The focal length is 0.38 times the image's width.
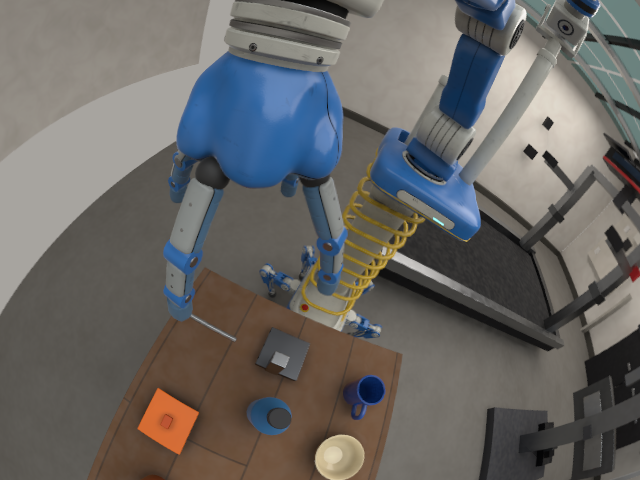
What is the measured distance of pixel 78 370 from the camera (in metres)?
0.712

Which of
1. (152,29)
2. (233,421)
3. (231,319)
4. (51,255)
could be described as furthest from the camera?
(152,29)

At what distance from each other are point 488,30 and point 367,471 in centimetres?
86.6

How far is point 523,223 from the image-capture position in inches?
155.55

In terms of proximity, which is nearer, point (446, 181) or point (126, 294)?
point (446, 181)

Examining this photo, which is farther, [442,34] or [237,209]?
[442,34]

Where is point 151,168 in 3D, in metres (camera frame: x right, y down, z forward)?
(-1.506, -0.639, 1.761)

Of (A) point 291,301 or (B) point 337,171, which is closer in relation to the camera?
(A) point 291,301

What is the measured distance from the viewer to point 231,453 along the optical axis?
13.50 inches

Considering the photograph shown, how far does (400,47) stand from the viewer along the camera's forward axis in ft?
9.338

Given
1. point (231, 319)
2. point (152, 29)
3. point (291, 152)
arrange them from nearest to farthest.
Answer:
point (291, 152), point (231, 319), point (152, 29)

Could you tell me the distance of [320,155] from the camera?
119 mm

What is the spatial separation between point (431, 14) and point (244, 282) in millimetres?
4332

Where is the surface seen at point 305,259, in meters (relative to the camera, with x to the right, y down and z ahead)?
(-0.088, 0.119, 1.483)

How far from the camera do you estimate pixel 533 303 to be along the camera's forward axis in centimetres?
188.5

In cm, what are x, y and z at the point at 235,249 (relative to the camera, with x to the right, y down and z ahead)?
(-56.6, 6.4, 157.0)

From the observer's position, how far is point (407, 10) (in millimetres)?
2365

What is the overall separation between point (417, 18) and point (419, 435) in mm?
4849

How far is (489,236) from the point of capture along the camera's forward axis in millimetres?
2340

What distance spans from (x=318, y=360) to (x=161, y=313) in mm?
1074

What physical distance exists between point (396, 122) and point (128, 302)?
4.346 m

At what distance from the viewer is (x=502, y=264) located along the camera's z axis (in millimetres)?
2082

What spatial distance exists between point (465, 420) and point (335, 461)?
5.092ft
